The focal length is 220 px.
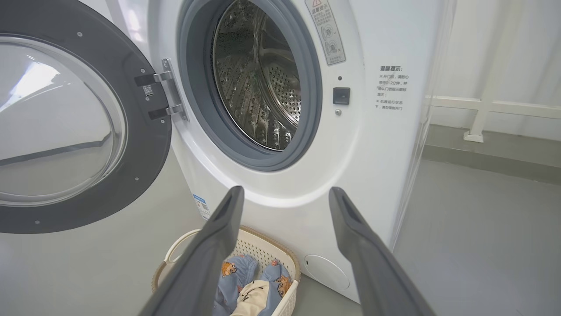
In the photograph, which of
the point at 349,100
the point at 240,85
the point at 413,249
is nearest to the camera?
the point at 349,100

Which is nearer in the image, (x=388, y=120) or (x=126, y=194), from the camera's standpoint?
(x=388, y=120)

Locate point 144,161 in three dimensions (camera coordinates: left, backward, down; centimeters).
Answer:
(32.1, -50.7, -3.4)

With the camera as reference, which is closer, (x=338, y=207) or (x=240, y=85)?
(x=338, y=207)

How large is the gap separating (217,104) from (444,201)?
81.5cm

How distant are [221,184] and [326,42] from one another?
40.5 cm

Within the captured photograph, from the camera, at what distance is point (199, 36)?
42.2 centimetres

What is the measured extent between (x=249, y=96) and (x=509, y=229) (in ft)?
3.016

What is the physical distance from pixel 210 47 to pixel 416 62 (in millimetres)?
427

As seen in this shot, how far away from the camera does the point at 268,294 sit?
0.453 metres

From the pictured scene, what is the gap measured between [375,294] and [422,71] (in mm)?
234

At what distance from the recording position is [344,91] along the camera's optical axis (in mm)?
280

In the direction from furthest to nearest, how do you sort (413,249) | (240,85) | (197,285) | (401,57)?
(240,85) → (413,249) → (401,57) → (197,285)

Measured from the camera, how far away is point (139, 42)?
46.3 centimetres

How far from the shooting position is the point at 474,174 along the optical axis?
0.853 metres

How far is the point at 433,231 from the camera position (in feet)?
2.119

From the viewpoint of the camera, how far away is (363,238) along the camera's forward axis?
0.076 m

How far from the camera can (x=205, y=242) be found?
0.075 m

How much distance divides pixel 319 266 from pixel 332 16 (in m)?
0.464

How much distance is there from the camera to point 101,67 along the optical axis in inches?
15.65

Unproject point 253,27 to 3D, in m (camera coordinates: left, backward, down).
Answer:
(0.080, -0.655, -0.458)

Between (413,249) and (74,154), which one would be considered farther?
(413,249)

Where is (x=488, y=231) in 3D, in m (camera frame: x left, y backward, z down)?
(-0.628, -0.620, 0.169)
